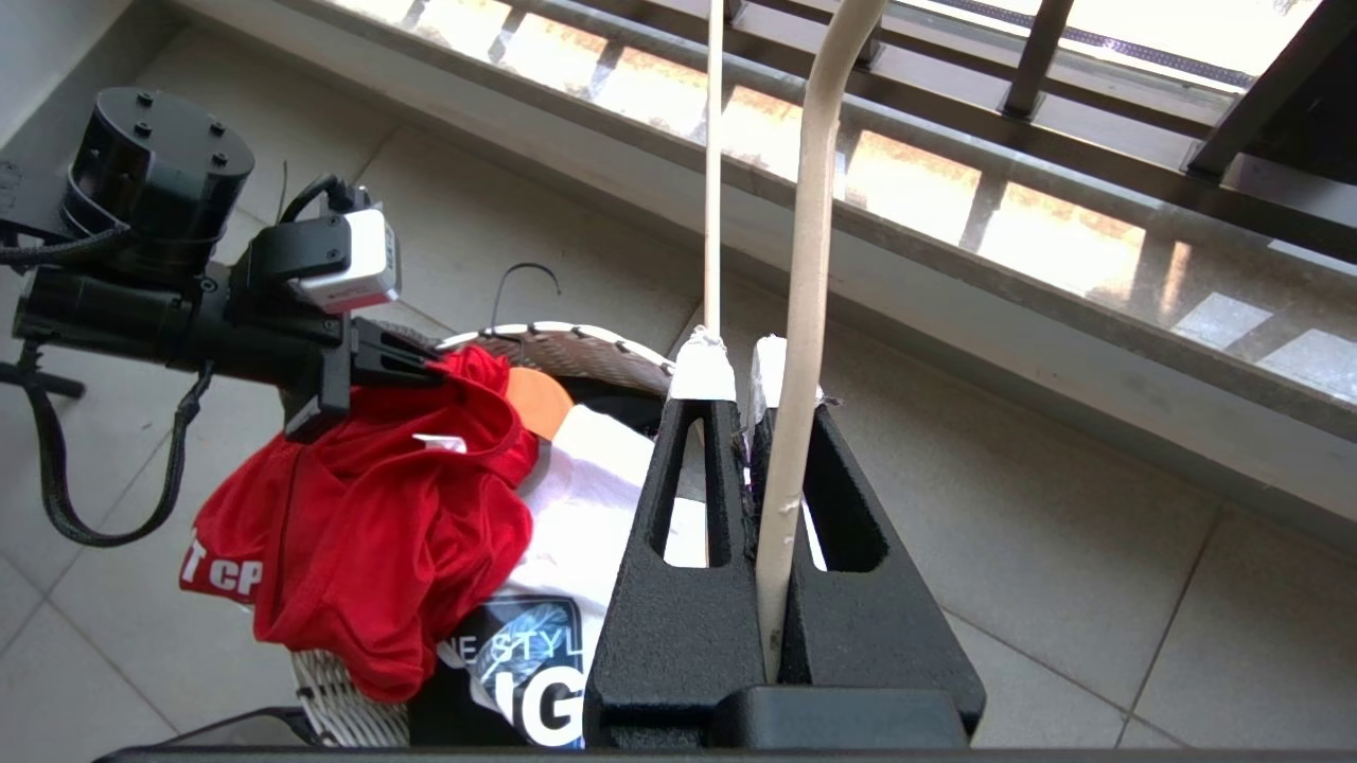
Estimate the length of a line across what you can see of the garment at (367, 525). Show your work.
Real size ≈ 21.4 cm
Opposite edges: (276, 641), (499, 358)
Apparent size = sqrt((499 - 276)^2 + (641 - 358)^2) = 360 px
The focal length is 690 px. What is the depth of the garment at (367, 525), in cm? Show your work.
Depth = focal length * real size / apparent size = 690 * 21.4 / 360 = 41.0 cm
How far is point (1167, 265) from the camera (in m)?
0.50
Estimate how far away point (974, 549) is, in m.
0.73
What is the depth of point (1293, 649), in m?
0.63
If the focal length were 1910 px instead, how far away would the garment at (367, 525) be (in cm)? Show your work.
Depth = focal length * real size / apparent size = 1910 * 21.4 / 360 = 113.5 cm
